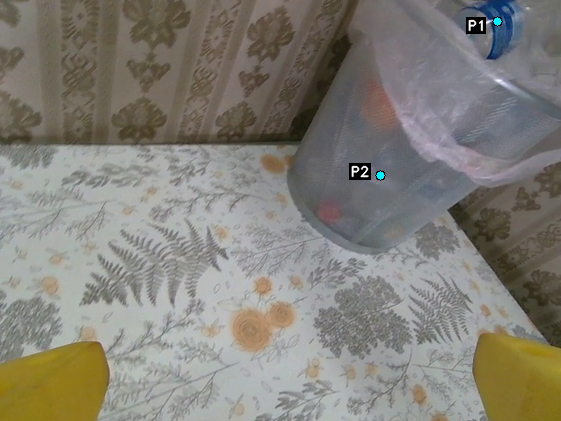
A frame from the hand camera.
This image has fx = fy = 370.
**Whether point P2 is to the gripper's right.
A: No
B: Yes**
B

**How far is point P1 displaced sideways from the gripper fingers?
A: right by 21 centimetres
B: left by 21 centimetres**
A

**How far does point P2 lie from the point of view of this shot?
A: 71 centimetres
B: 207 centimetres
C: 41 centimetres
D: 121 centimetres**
C

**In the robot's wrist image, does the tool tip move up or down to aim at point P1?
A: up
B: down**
A

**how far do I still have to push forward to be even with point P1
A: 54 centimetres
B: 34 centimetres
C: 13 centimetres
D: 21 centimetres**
B

